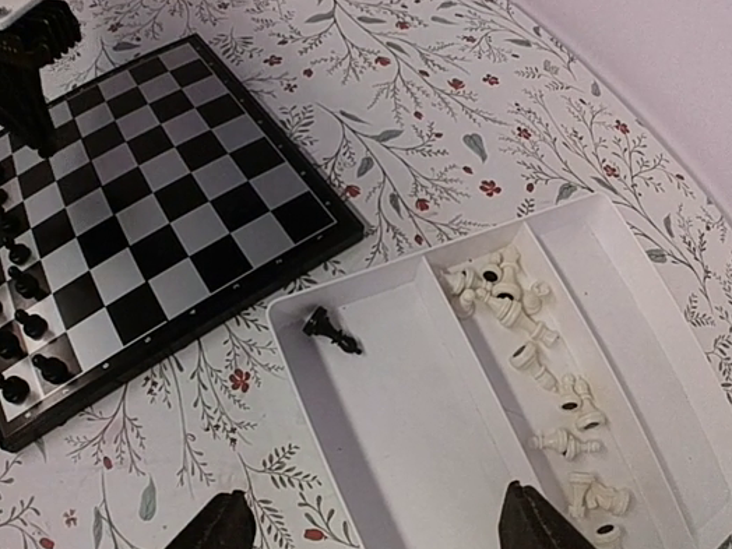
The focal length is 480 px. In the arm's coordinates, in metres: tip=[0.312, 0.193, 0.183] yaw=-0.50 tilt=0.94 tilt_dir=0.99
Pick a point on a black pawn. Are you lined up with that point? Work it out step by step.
Black pawn: pixel (53, 370)
Where the gripper would land if it went straight down: (345, 511)
Error right in the picture ≈ -0.178 m
Error up in the picture ≈ 0.067 m
Picture right, in the arm's axes = (cos(yaw), sin(yaw)) = (cos(-0.50), sin(-0.50)) = (0.878, -0.479)
Picture up, in the arm's axes = (-sin(yaw), cos(yaw)) = (0.479, 0.878)
Move = error right * picture right + error up * picture up = -0.178 * (0.878, -0.479) + 0.067 * (0.479, 0.878) = (-0.124, 0.144) m
New position = tip + move = (0.312, 0.193) + (-0.124, 0.144) = (0.188, 0.337) m
Length of the move = sqrt((-0.124)^2 + 0.144^2) = 0.190 m
Lined up (within 0.02 m)? 0.190 >= 0.02, so no
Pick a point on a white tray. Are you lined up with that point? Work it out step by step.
White tray: pixel (423, 421)
Where the gripper would land if it went straight down: (345, 511)
Error right in the picture ≈ 0.049 m
Error up in the picture ≈ 0.052 m
Picture right, in the arm's axes = (cos(yaw), sin(yaw)) = (cos(-0.50), sin(-0.50)) = (0.878, -0.479)
Picture up, in the arm's axes = (-sin(yaw), cos(yaw)) = (0.479, 0.878)
Move = error right * picture right + error up * picture up = 0.049 * (0.878, -0.479) + 0.052 * (0.479, 0.878) = (0.068, 0.022) m
New position = tip + move = (0.312, 0.193) + (0.068, 0.022) = (0.380, 0.215) m
Length of the move = sqrt(0.068^2 + 0.022^2) = 0.071 m
Lined up (within 0.02 m)? 0.071 >= 0.02, so no
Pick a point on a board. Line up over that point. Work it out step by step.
Board: pixel (175, 210)
Where the gripper would land if it went straight down: (345, 511)
Error right in the picture ≈ -0.116 m
Error up in the picture ≈ 0.188 m
Picture right, in the arm's axes = (cos(yaw), sin(yaw)) = (cos(-0.50), sin(-0.50)) = (0.878, -0.479)
Picture up, in the arm's axes = (-sin(yaw), cos(yaw)) = (0.479, 0.878)
Move = error right * picture right + error up * picture up = -0.116 * (0.878, -0.479) + 0.188 * (0.479, 0.878) = (-0.012, 0.221) m
New position = tip + move = (0.312, 0.193) + (-0.012, 0.221) = (0.300, 0.414) m
Length of the move = sqrt((-0.012)^2 + 0.221^2) = 0.221 m
Lined up to begin with (within 0.02 m)? 0.221 >= 0.02, so no
